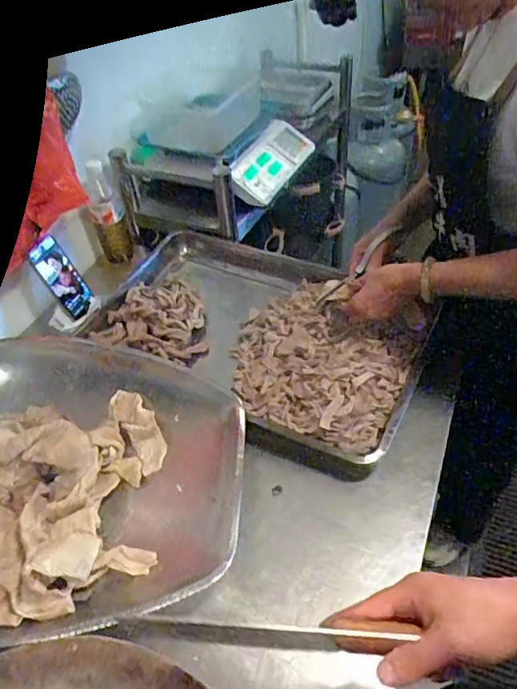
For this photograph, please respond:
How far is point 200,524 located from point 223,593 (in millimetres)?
85

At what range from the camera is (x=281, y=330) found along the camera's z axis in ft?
2.705

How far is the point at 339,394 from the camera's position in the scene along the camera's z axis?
0.731 m

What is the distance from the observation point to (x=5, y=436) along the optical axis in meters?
0.687

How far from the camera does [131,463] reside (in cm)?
71.7

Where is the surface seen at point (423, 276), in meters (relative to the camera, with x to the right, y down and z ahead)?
(0.225, -0.093, 0.714)

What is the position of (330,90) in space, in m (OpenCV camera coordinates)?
(0.185, -0.648, 1.336)

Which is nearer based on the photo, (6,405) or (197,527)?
(197,527)

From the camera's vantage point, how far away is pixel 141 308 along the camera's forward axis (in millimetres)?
878

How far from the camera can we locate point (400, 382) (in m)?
0.776

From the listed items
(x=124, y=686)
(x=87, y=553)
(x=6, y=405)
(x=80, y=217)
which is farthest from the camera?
(x=80, y=217)

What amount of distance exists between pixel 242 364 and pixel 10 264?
1.340 feet

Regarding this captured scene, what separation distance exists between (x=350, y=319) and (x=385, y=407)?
0.465 feet

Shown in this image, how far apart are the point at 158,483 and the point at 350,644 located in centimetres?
37.7

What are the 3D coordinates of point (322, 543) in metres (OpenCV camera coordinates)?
(0.080, 0.247, 0.647)

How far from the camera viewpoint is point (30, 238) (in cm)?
84.0

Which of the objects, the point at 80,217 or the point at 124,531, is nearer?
the point at 124,531

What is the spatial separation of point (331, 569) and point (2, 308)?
0.664 meters

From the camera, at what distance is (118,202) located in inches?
38.76

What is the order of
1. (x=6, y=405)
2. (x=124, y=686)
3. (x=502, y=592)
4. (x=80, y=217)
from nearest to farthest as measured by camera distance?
(x=502, y=592), (x=124, y=686), (x=6, y=405), (x=80, y=217)

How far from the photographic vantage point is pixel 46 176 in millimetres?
841

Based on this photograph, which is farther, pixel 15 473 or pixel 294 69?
pixel 294 69

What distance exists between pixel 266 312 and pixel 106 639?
0.559 metres
